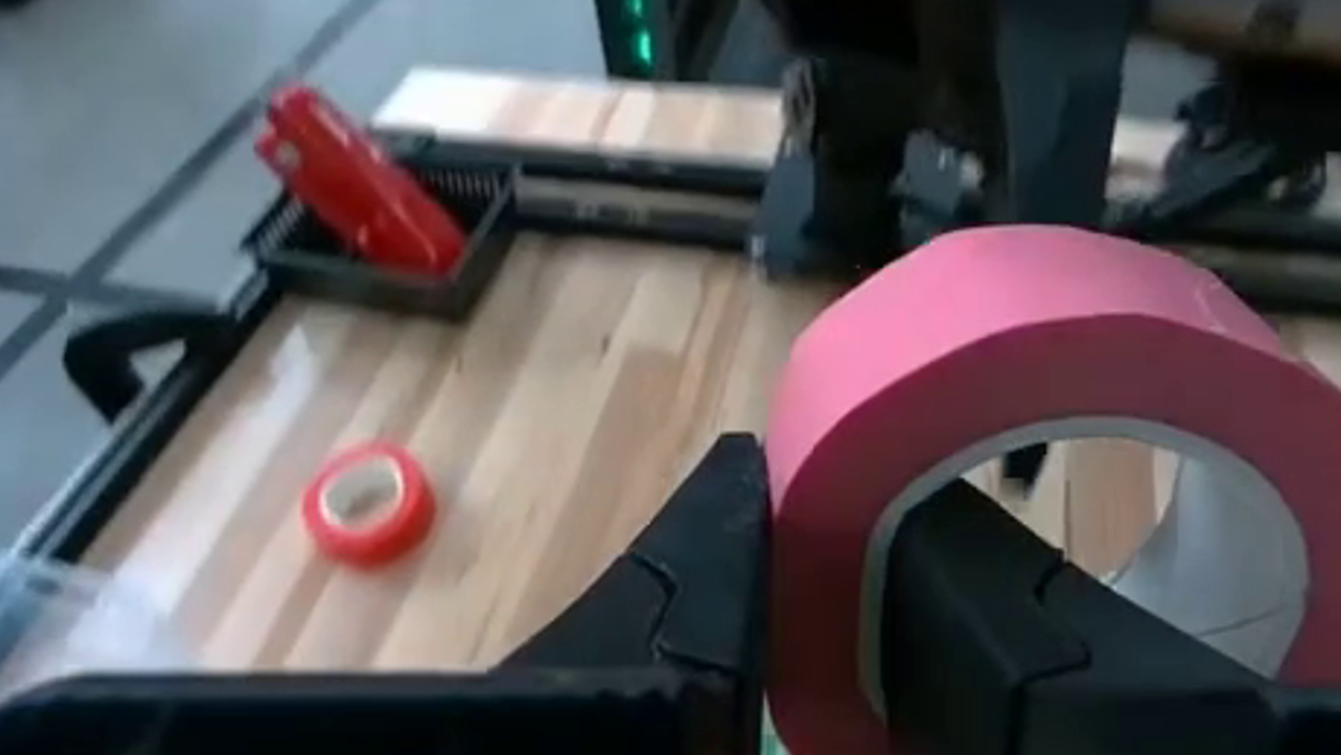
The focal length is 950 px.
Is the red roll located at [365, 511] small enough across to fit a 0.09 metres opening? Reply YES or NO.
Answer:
YES.
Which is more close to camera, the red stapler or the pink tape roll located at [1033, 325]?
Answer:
the pink tape roll
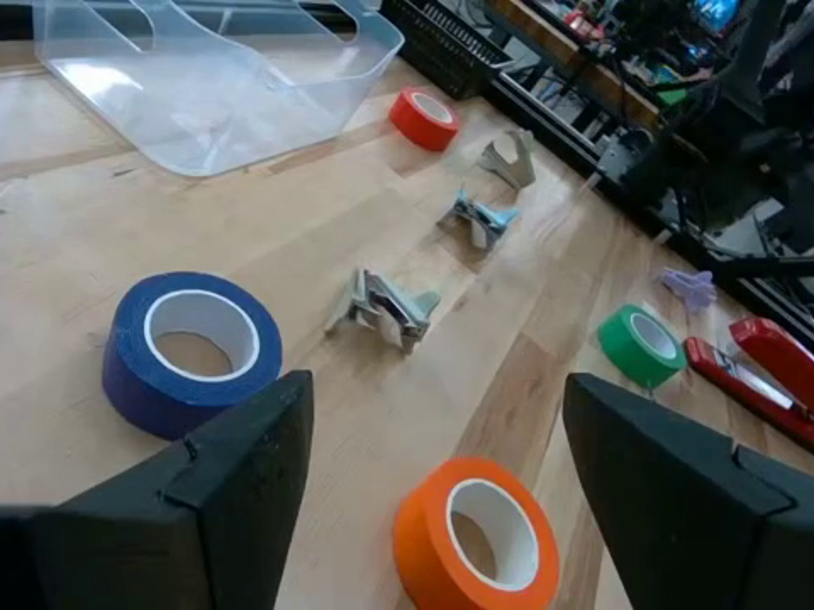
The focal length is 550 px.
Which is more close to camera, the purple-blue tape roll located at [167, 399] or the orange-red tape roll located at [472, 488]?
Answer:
the purple-blue tape roll
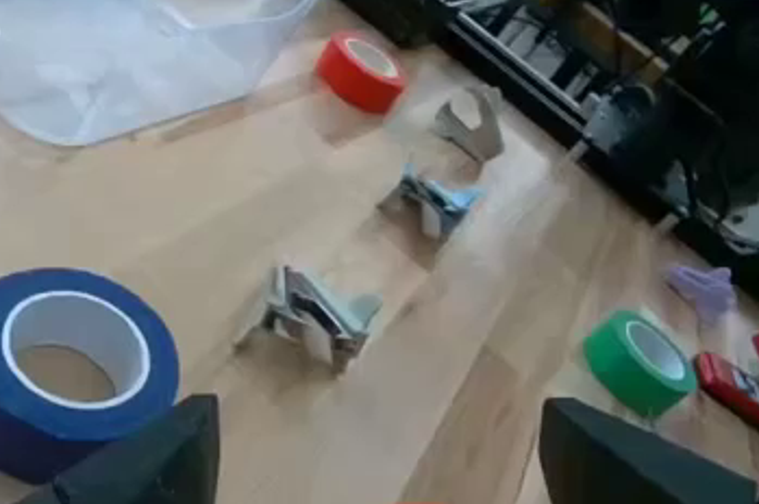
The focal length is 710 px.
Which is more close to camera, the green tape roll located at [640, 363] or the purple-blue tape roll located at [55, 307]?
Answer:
the purple-blue tape roll
